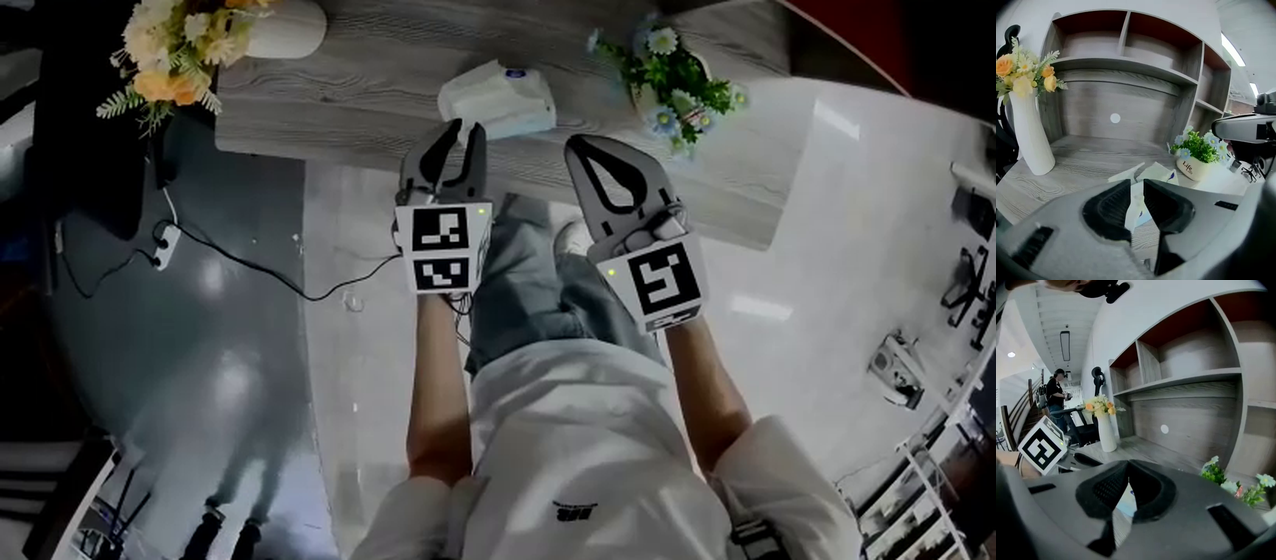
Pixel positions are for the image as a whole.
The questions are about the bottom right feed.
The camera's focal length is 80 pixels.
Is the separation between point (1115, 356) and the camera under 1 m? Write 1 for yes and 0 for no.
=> 1
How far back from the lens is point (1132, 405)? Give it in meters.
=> 0.619
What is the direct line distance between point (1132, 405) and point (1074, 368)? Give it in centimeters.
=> 388.7
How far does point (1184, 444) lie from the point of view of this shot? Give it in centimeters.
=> 37.4
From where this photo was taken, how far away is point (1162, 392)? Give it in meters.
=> 0.389
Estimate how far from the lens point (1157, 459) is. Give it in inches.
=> 15.2
